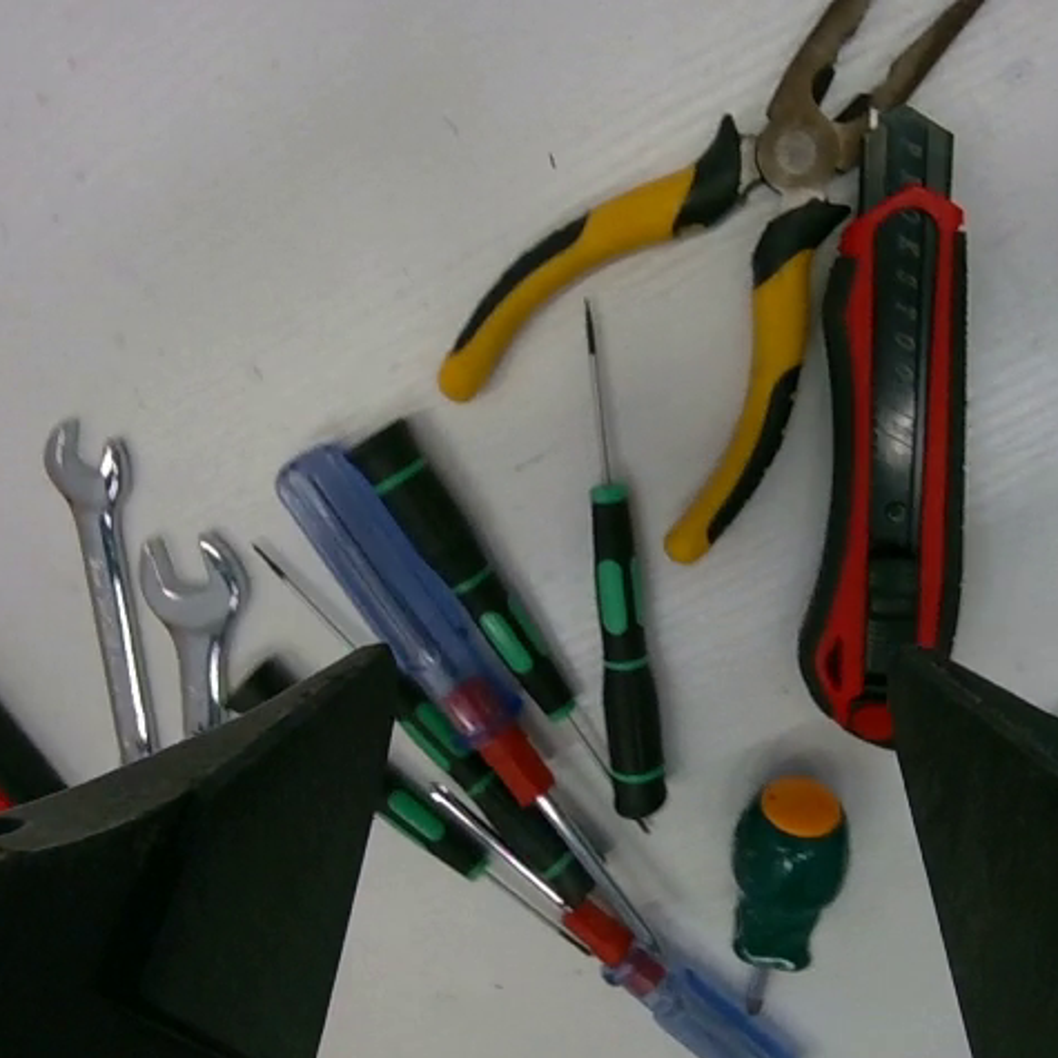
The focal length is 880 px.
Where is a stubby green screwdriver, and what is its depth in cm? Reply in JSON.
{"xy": [782, 858], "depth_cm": 23.8}
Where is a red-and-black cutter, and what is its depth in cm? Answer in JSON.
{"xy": [883, 446], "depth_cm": 21.1}
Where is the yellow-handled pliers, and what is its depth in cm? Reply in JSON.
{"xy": [593, 241], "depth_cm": 20.9}
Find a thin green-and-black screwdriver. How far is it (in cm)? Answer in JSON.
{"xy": [622, 647], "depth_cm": 24.3}
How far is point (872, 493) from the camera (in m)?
0.214
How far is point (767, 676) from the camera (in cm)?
25.2
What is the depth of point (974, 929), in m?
0.111
